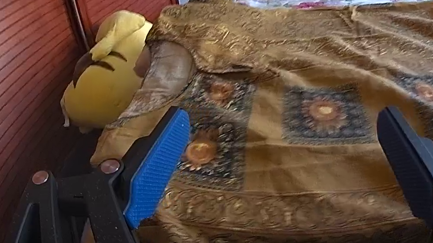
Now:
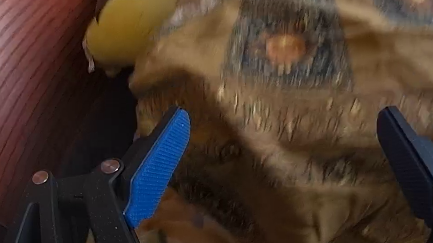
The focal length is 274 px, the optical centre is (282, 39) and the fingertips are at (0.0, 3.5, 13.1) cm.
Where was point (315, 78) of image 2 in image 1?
[215, 177]
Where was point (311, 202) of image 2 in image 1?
out of view
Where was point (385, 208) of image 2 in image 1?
out of view
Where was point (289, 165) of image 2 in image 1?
[185, 234]
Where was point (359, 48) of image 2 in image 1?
[253, 159]
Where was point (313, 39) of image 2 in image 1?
[221, 147]
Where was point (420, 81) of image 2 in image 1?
[295, 189]
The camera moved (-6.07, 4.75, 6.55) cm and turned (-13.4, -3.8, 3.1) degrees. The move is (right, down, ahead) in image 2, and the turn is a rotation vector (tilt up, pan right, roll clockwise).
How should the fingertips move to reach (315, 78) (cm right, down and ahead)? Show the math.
In image 1: (215, 177)
Lens distortion: too large to triangulate
Estimated depth ~ 17.7 cm
Right of the camera = (x - centre x) * depth / focal length = (315 - 282) * 17.7 / 274 = 2.1 cm
Down from the camera = (y - centre y) * depth / focal length = (78 - 39) * 17.7 / 274 = 2.5 cm
Offset = (right, down, depth) - fingertips = (2.1, 2.5, 17.7) - (0.0, 3.5, 13.1) = (2.1, -1.0, 4.6) cm
Between the fingers? no
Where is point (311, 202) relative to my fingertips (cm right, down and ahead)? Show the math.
In image 1: out of view, so can't triangulate
Estimated depth ~ 12.6 cm
Right of the camera ~ 1.5 cm
Down from the camera ~ 8.7 cm
Offset = (right, down, depth) - fingertips = (1.5, 8.7, 12.6) - (0.0, 3.5, 13.1) = (1.5, 5.2, -0.5) cm
Between the fingers? no
